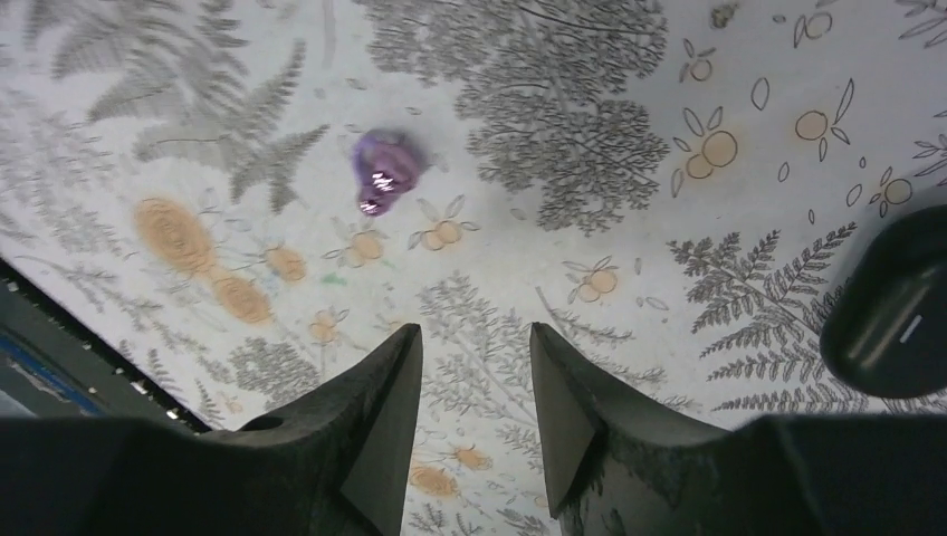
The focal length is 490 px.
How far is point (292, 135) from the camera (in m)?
0.18
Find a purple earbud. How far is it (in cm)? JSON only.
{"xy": [385, 162], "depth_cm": 17.3}
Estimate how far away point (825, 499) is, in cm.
3.0
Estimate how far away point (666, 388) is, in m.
0.20
